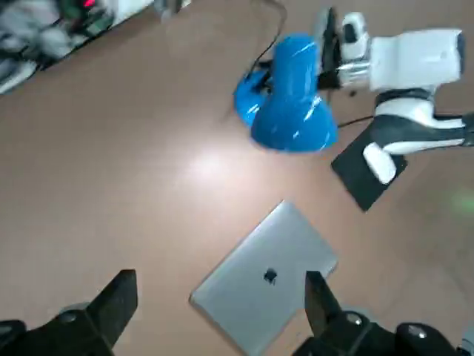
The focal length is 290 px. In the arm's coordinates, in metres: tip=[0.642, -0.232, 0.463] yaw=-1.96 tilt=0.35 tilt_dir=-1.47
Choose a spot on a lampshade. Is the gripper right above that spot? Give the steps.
Lampshade: pixel (294, 100)
Where the gripper would land: (169, 214)
Error right in the image ~ 0.128 m
Error up in the image ~ 0.155 m
Image right, in the arm's axes = (cos(yaw), sin(yaw)) = (cos(-1.96), sin(-1.96)) = (-0.379, -0.925)
Image up, in the arm's axes = (-sin(yaw), cos(yaw)) = (0.925, -0.379)
Move = error right * image right + error up * image up = 0.128 * (-0.379, -0.925) + 0.155 * (0.925, -0.379) = (0.095, -0.177) m
Goal = tip + move = (0.642, -0.232) + (0.095, -0.177) = (0.737, -0.409) m
Length of the move = sqrt(0.095**2 + (-0.177)**2) = 0.201 m
Lined up (within 0.02 m)? 0.201 >= 0.02, so no
